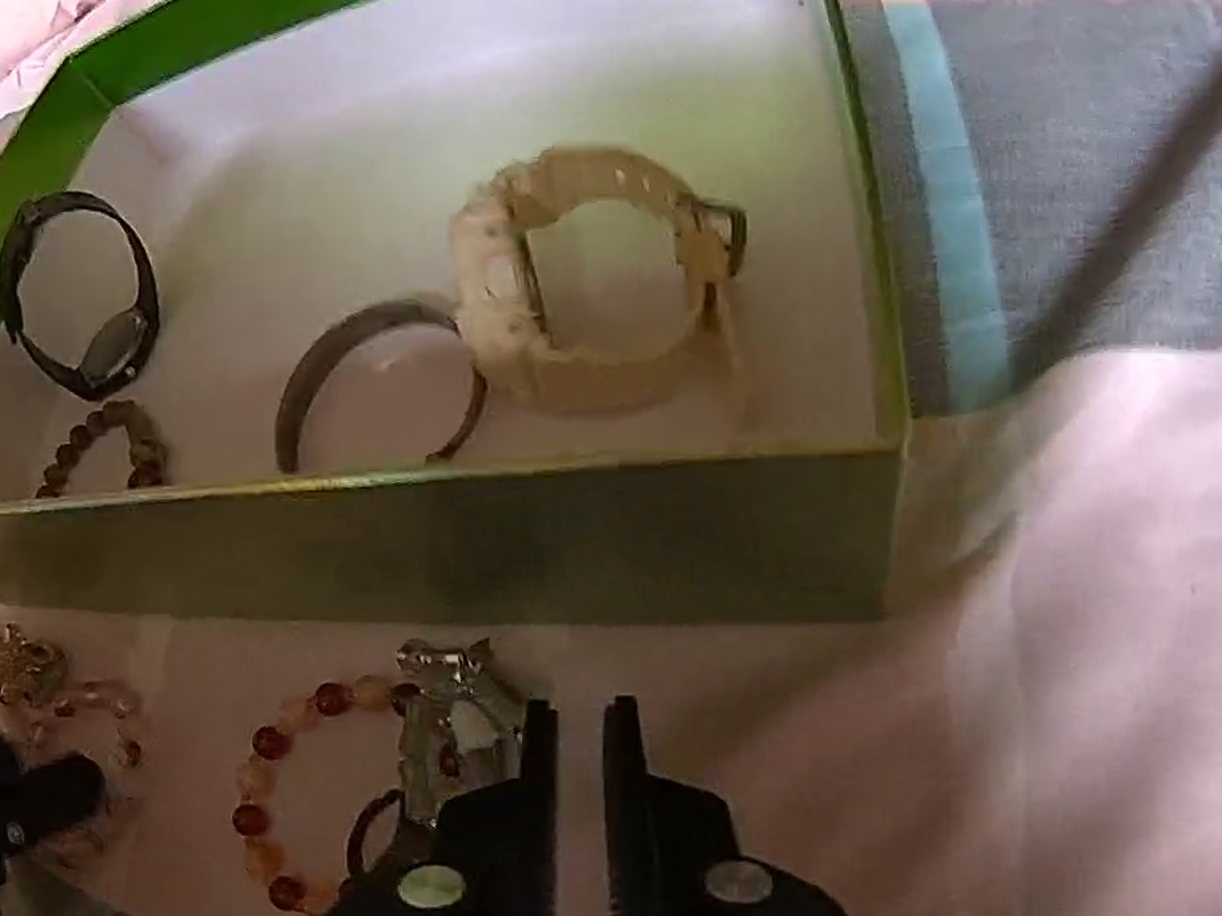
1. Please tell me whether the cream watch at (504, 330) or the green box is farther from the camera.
The cream watch
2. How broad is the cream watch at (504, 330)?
5.6 centimeters
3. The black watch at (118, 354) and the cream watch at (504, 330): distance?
16.9 centimeters
